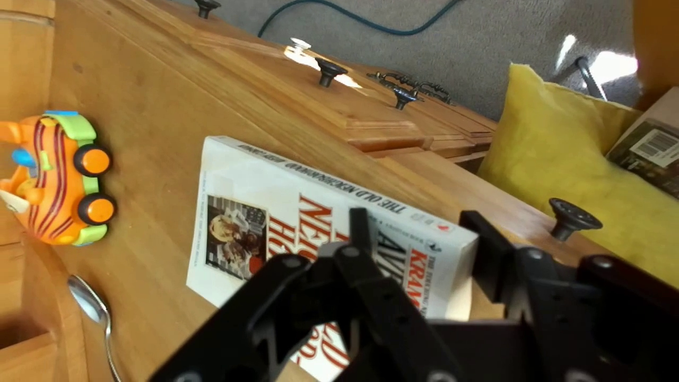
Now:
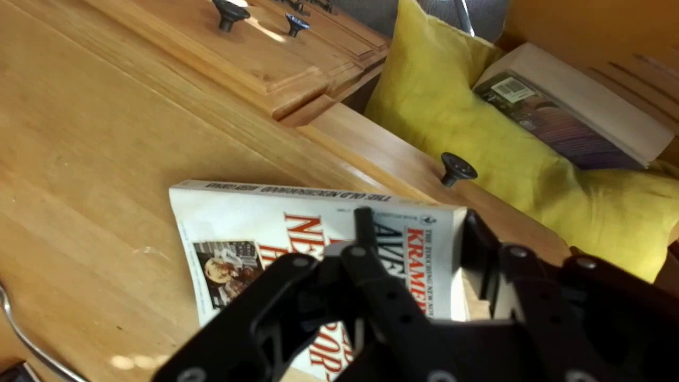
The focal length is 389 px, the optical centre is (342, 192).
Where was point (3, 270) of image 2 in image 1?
[113, 296]
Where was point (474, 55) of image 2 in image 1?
[606, 119]
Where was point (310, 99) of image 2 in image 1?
[399, 146]
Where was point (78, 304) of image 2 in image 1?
[158, 337]
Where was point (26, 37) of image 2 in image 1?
[161, 83]
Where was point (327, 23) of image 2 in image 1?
[442, 109]
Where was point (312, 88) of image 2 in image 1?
[402, 137]
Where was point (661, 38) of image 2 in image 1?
out of view
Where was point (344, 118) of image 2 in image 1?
[429, 160]
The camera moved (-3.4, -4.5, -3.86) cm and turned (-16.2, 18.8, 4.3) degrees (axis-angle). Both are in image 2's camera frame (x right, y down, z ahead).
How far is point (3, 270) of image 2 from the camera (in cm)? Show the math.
Same point in image 1: (113, 296)
Lens distortion: small
With the camera's turn undone = (113, 296) rotated by (16.2, -18.8, -4.3) degrees = (-83, 223)
Shift in x = -83 - 3 = -86 px
Pixels from centre = -83 - 342 = -425 px
Depth = (focal length × move right - pixels from centre × move ahead) / shift = (389 × (-3.4) - (-425) × (-3.86)) / (-86) = (-1322.6 - 1640.5) / (-86) = -2963.1 / (-86) = 34.5 cm
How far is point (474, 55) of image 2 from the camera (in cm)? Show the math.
Same point in image 1: (606, 119)
Lens distortion: small
With the camera's turn undone = (606, 119) rotated by (16.2, -18.8, -4.3) degrees = (455, 1)
Shift in y = 1 - 55 = -54 px
Pixels from centre = 1 - 192 = -191 px
Depth = (focal length × move down - pixels from centre × move ahead) / shift = (389 × (-4.5) - (-191) × (-3.86)) / (-54) = (-1750.5 - 737.26) / (-54) = -2487.76 / (-54) = 46.1 cm
